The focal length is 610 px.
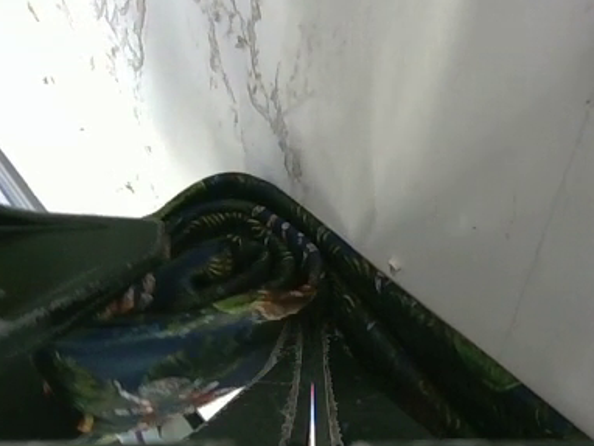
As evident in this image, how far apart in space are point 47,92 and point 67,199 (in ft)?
0.344

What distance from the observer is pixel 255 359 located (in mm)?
138

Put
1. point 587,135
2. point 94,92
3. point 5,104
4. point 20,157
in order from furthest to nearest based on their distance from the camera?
point 20,157, point 5,104, point 94,92, point 587,135

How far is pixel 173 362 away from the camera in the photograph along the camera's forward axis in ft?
0.434

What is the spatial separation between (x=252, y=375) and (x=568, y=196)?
3.37 inches

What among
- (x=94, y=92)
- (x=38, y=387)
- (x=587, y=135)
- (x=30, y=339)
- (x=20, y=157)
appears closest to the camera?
(x=587, y=135)

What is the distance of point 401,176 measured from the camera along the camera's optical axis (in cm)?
10.7

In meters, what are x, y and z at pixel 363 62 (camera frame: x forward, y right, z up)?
(0.102, 0.011, 0.027)

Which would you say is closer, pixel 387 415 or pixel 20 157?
pixel 387 415

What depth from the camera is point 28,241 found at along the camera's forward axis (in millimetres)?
135

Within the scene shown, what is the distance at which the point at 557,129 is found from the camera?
0.077 m

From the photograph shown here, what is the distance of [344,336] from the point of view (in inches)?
5.38

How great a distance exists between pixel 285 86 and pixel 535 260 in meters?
0.062

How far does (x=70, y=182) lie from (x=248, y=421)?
30.5cm

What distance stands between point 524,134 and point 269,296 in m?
0.072

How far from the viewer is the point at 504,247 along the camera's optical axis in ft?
0.306

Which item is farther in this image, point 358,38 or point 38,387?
point 38,387

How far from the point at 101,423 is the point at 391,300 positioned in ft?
0.242

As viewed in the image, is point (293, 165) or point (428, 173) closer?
point (428, 173)

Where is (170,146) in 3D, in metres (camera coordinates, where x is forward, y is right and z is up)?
(0.195, -0.040, 0.024)

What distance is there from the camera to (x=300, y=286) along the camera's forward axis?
139 mm

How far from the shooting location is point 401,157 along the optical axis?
104mm

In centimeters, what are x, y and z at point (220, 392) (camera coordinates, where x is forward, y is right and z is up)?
(14.1, -1.8, -3.9)
